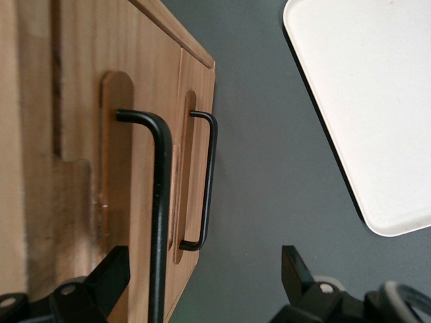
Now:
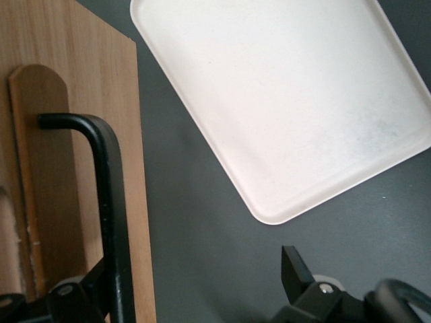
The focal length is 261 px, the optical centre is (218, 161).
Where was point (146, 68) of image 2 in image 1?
[285, 71]
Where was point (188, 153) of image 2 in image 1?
[312, 158]
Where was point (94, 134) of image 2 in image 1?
moved
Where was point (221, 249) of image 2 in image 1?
[326, 252]
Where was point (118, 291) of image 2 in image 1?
on the gripper
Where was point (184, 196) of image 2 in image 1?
[299, 198]
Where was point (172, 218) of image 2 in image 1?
[282, 217]
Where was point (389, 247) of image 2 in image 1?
out of view
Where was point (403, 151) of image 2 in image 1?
out of view
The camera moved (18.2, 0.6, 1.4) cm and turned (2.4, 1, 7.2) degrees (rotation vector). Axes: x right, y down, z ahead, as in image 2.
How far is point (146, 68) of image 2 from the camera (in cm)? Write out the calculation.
In image 1: (285, 71)
Lens distortion: small
Without the rotation = (285, 71) rotated by (-2.4, -1, -7.2) degrees = (268, 76)
Disparity in x = 268 − 146 = 122 px
Pixels from centre = 268 − 218 = 50 px
Depth = (focal length × move right − pixels from centre × move ahead) ÷ disparity = (261 × 18.2 − 50 × 1.4) ÷ 122 = (4750.2 − 70) ÷ 122 = 4680.2 ÷ 122 = 38.4 cm
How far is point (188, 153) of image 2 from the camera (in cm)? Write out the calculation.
In image 1: (312, 158)
Lens distortion: small
Without the rotation = (312, 158) rotated by (-2.4, -1, -7.2) degrees = (306, 157)
Disparity in x = 306 − 188 = 118 px
Pixels from centre = 306 − 218 = 88 px
Depth = (focal length × move right − pixels from centre × move ahead) ÷ disparity = (261 × 18.2 − 88 × 1.4) ÷ 118 = (4750.2 − 123.2) ÷ 118 = 4627 ÷ 118 = 39.2 cm
